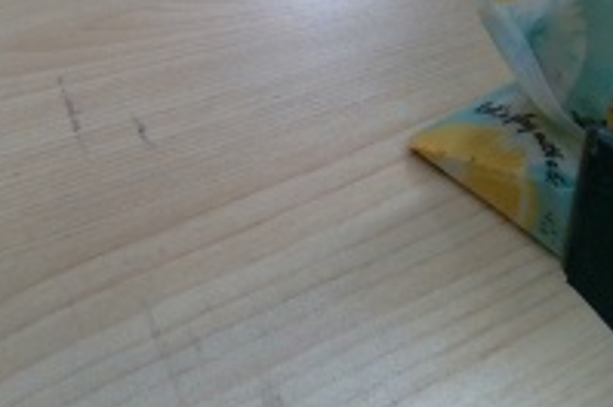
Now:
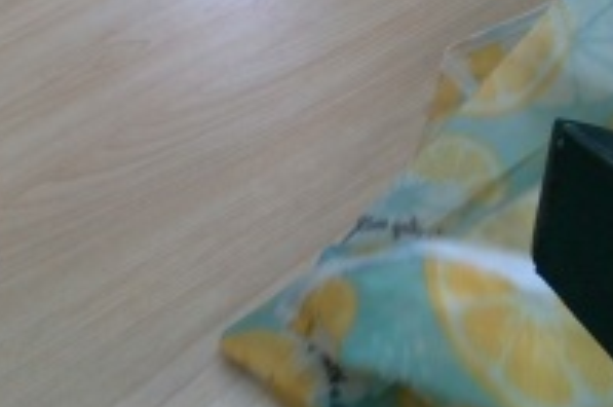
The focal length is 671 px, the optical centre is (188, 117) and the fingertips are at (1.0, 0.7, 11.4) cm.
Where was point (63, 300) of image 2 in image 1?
[235, 84]
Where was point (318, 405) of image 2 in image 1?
[532, 175]
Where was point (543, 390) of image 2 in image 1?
out of view
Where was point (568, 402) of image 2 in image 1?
out of view
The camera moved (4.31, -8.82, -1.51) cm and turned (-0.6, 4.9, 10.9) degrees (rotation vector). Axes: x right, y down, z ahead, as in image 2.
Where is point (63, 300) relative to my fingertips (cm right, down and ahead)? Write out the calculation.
Same point in image 1: (235, 84)
Lens distortion: small
With the camera's turn undone = (235, 84) rotated by (0.6, -4.9, -10.9) degrees = (170, 74)
Disparity in y = 74 - 300 = -226 px
Pixels from centre = 74 - 117 = -43 px
Depth = (focal length * move down - pixels from centre * move ahead) / disparity = (671 * (-8.82) - (-43) * (-1.51)) / (-226) = (-5918.22 - 64.93) / (-226) = -5983.15 / (-226) = 26.5 cm
Right of the camera = (x - centre x) * depth / focal length = (63 - 188) * 26.5 / 671 = -4.9 cm
Down from the camera = (y - centre y) * depth / focal length = (300 - 117) * 26.5 / 671 = 7.2 cm
Offset = (right, down, depth) - fingertips = (-4.9, 7.2, 26.5) - (1.0, 0.7, 11.4) = (-5.9, 6.5, 15.1) cm
If I closed now, would that point be between the fingertips? no
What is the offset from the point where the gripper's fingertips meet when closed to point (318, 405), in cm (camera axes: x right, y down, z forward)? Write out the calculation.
Same point in image 1: (532, 175)
Lens distortion: small
With the camera's turn undone = (532, 175) rotated by (0.6, -4.9, -10.9) degrees = (466, 108)
Disparity in y = 108 - 405 = -297 px
Pixels from centre = 108 - 117 = -9 px
Depth = (focal length * move down - pixels from centre * move ahead) / disparity = (671 * (-8.82) - (-9) * (-1.51)) / (-297) = (-5918.22 - 13.59) / (-297) = -5931.81 / (-297) = 20.0 cm
Right of the camera = (x - centre x) * depth / focal length = (318 - 188) * 20.0 / 671 = 3.9 cm
Down from the camera = (y - centre y) * depth / focal length = (405 - 117) * 20.0 / 671 = 8.6 cm
Offset = (right, down, depth) - fingertips = (3.9, 8.6, 20.0) - (1.0, 0.7, 11.4) = (2.9, 7.9, 8.6) cm
If I closed now, would that point be between the fingertips? no
